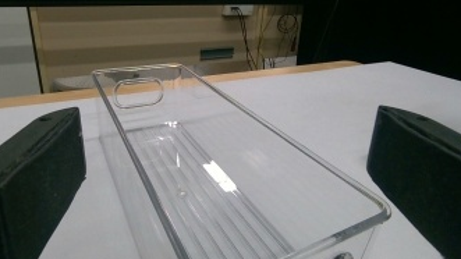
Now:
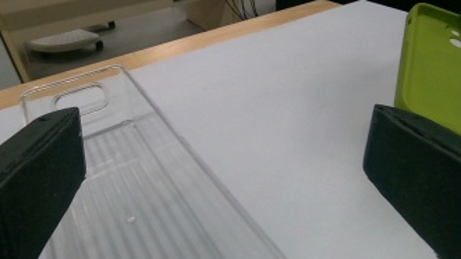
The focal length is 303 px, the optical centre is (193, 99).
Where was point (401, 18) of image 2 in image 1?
[430, 77]
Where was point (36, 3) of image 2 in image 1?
[77, 44]
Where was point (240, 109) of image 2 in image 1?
[282, 125]
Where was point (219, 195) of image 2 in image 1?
[289, 149]
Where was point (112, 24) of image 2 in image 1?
hidden
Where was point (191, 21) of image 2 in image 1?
hidden
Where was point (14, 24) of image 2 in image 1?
[52, 60]
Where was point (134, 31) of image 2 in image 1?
hidden
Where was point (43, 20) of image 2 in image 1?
[79, 60]
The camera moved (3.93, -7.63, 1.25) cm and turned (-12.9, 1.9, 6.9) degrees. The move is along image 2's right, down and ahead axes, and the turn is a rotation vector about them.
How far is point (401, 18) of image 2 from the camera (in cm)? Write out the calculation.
Same point in image 1: (430, 77)
Lens distortion: small
With the camera's turn undone = (430, 77) rotated by (12.9, -1.9, -6.9) degrees = (418, -22)
Shift in y = -22 − 18 = -40 px
Pixels from centre = -22 − 99 = -121 px
Depth = (focal length × move down − pixels from centre × move ahead) ÷ shift = (303 × (-7.63) − (-121) × 1.25) ÷ (-40) = (-2311.89 − (-151.25)) ÷ (-40) = -2160.64 ÷ (-40) = 54.0 cm
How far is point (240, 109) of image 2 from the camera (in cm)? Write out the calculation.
Same point in image 1: (282, 125)
Lens distortion: small
With the camera's turn undone = (282, 125) rotated by (12.9, -1.9, -6.9) degrees = (270, 46)
Shift in y = 46 − 109 = -63 px
Pixels from centre = 46 − 99 = -53 px
Depth = (focal length × move down − pixels from centre × move ahead) ÷ shift = (303 × (-7.63) − (-53) × 1.25) ÷ (-63) = (-2311.89 − (-66.25)) ÷ (-63) = -2245.64 ÷ (-63) = 35.6 cm
